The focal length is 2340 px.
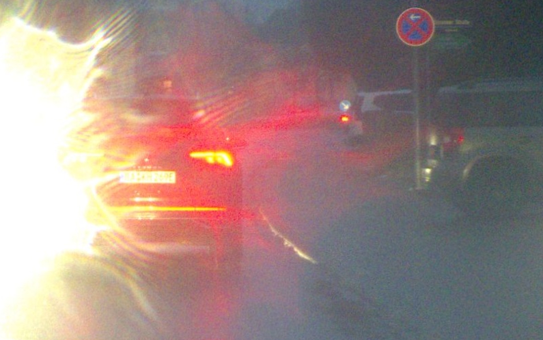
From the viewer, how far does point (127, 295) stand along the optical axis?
20955mm

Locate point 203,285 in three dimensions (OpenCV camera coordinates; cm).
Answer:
(-61, 103, 2100)

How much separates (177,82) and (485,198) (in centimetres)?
747

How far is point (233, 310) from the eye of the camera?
20937 mm

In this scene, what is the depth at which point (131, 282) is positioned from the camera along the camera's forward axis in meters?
20.9

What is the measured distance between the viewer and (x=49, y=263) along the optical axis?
828 inches

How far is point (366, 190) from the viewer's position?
37141mm

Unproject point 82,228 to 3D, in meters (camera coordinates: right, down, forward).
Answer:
(-1.70, 0.52, 20.98)

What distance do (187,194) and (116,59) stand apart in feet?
4.48

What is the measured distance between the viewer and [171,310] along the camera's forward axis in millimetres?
20983

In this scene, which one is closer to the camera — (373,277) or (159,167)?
(373,277)

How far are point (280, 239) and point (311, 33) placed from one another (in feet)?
52.3

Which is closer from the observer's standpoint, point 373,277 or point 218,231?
point 373,277

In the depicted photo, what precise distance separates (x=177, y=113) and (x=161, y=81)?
38 cm

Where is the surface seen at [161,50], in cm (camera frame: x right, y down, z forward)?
(-98, -105, 2078)

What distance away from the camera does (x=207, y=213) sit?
21019 mm

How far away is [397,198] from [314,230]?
634 inches

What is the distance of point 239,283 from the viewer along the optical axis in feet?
69.2

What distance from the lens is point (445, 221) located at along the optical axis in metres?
37.0

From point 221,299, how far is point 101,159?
165 cm
